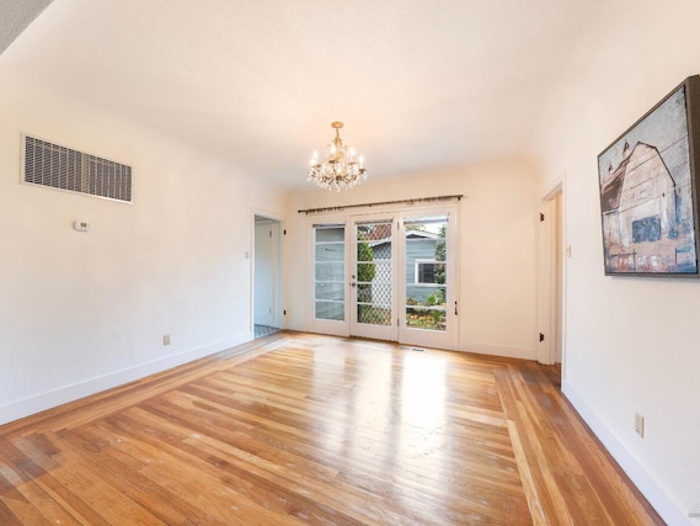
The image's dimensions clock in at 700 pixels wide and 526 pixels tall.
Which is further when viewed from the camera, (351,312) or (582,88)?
(351,312)

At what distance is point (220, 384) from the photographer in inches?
112

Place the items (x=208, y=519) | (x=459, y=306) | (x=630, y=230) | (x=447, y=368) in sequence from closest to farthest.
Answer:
(x=208, y=519), (x=630, y=230), (x=447, y=368), (x=459, y=306)

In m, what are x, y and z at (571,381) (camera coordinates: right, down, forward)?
(1.94, 1.04, 2.66)

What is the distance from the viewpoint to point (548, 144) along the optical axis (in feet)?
10.1

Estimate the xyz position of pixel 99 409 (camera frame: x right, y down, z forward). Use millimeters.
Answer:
(-2057, 1196, 2304)

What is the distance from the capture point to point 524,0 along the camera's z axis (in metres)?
1.55

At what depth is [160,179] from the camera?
10.3 ft

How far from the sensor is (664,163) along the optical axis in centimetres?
138

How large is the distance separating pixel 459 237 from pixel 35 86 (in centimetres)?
453

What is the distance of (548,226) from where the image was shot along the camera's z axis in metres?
3.66

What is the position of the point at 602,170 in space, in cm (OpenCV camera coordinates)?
(164, -60, 199)

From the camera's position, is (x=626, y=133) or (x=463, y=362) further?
(x=463, y=362)

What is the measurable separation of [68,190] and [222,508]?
2.73 meters

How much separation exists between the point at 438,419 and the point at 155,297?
3.05 metres

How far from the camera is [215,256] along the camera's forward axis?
3849 millimetres

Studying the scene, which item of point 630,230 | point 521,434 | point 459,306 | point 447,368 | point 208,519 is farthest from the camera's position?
point 459,306

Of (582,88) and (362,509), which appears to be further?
(582,88)

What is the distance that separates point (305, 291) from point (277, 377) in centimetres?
226

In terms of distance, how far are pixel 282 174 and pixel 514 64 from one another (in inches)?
125

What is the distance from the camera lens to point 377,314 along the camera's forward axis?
15.5ft

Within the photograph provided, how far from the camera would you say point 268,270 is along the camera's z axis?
5.58m

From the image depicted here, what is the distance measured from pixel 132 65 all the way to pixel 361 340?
13.4 ft
